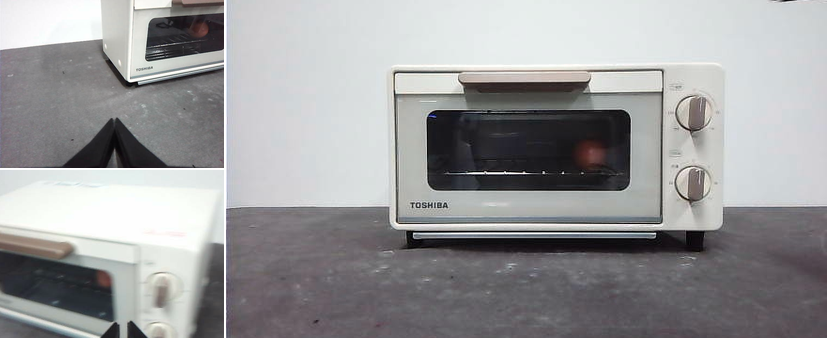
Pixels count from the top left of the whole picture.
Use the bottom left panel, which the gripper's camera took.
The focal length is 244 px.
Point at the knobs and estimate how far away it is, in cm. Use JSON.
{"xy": [162, 288], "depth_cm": 25.4}
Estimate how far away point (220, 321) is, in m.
0.431
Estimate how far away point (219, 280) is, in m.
0.531
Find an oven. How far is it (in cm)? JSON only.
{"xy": [90, 249], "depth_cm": 28.8}
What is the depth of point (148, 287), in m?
0.281
